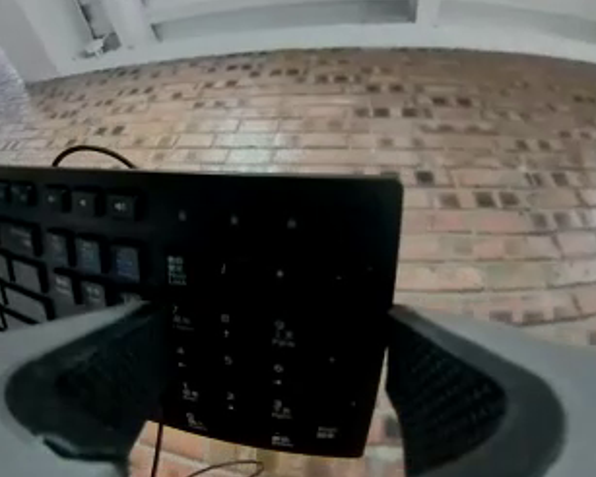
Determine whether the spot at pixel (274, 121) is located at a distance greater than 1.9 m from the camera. No
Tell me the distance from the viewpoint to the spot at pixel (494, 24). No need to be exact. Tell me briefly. I'd say 1.14 m.
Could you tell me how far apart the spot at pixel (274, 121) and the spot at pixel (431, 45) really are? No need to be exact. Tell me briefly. Looks like 0.76 m.
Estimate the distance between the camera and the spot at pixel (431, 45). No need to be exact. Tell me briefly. The spot at pixel (431, 45) sits about 0.95 m away.
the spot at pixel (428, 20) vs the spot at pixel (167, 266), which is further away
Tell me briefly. That would be the spot at pixel (428, 20).
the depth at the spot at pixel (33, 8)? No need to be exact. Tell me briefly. It's 0.87 m away.
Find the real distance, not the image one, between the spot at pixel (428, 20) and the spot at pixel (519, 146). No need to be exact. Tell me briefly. Somewhere around 0.86 m.
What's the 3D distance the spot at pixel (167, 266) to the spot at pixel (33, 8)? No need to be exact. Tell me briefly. roughly 1.93 m
